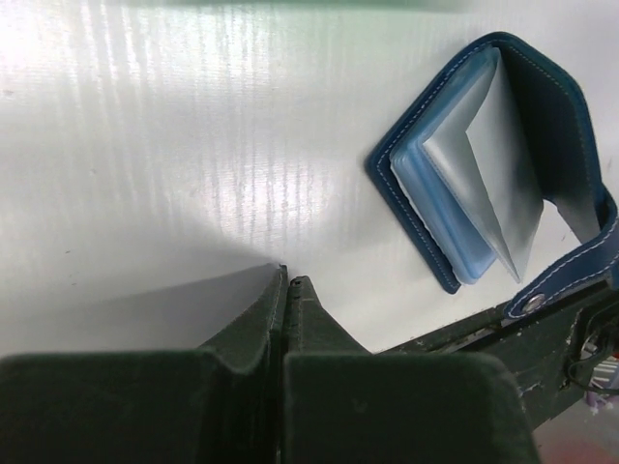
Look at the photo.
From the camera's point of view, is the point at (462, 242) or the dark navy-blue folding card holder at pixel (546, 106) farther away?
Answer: It's the point at (462, 242).
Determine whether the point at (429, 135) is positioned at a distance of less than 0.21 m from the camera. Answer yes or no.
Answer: Yes
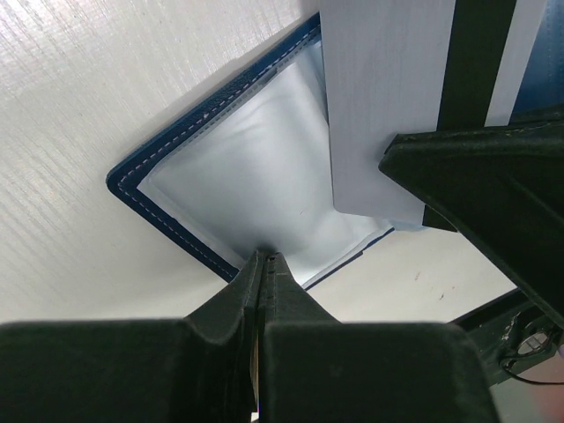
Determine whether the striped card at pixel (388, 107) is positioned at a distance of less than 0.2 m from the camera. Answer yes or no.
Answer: Yes
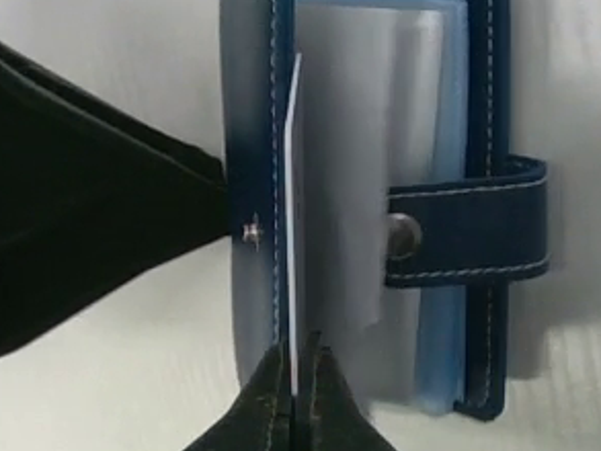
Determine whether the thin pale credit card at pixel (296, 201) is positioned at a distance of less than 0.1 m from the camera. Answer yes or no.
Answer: No
